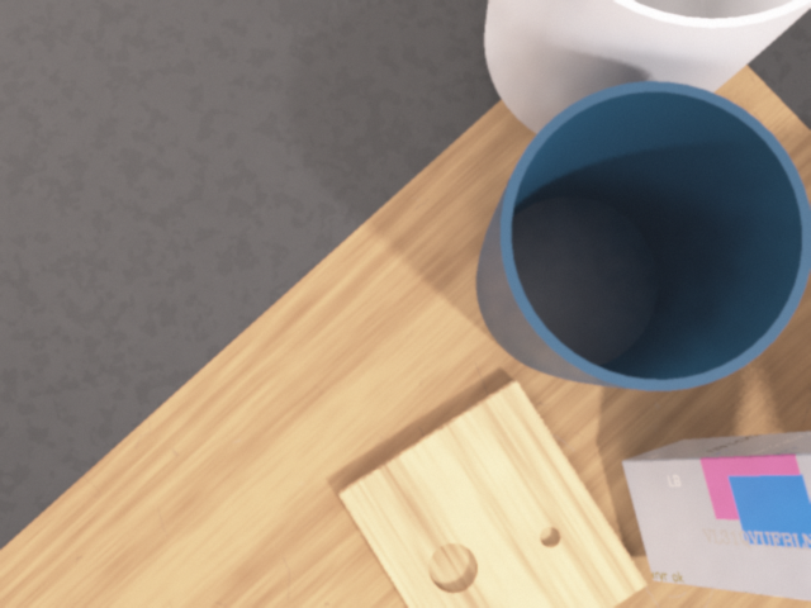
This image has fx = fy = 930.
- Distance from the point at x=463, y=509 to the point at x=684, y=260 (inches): 5 in
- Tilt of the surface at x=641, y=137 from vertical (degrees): 1°
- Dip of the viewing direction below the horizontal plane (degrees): 86°
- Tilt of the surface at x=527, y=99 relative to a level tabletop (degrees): 89°
